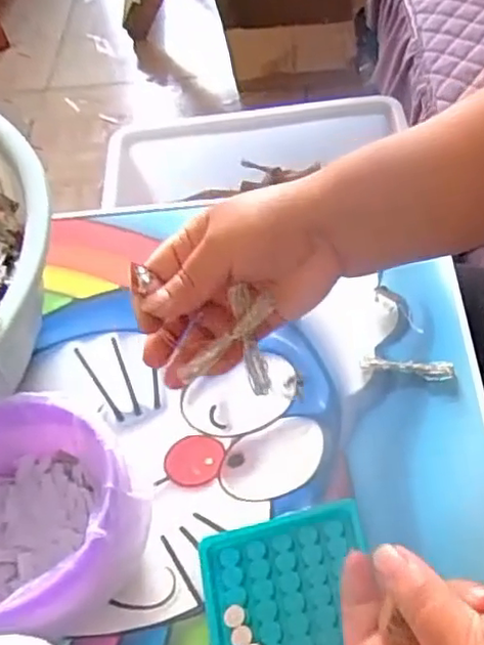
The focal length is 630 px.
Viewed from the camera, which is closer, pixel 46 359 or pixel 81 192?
pixel 46 359

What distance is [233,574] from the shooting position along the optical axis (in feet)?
1.21

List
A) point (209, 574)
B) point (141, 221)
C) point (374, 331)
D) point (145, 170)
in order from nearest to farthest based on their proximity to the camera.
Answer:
point (209, 574), point (374, 331), point (141, 221), point (145, 170)

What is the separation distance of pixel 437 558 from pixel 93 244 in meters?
0.36

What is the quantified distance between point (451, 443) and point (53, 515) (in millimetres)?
247

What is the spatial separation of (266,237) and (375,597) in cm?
18.7

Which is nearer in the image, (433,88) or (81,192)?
(433,88)

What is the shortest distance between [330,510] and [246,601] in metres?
0.07

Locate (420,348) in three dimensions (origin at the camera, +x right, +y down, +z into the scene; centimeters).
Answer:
(12.6, 1.9, 42.6)

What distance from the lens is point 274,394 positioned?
1.483 feet

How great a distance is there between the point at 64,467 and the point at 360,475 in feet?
0.59

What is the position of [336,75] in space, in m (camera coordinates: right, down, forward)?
(0.212, -0.536, 1.366)

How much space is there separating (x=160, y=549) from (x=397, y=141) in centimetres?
27.5

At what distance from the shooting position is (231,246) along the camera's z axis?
0.34 meters

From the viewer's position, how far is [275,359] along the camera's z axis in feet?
1.46

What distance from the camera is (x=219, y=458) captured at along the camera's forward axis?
417 mm

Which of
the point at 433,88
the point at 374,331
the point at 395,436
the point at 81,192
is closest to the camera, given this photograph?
the point at 395,436

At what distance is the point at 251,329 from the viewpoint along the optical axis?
1.117ft

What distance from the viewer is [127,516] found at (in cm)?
32.8

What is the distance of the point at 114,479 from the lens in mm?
330

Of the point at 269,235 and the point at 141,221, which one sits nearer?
the point at 269,235

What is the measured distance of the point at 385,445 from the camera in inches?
16.08

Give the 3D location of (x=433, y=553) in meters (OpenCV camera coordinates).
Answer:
(0.121, 0.146, 0.378)
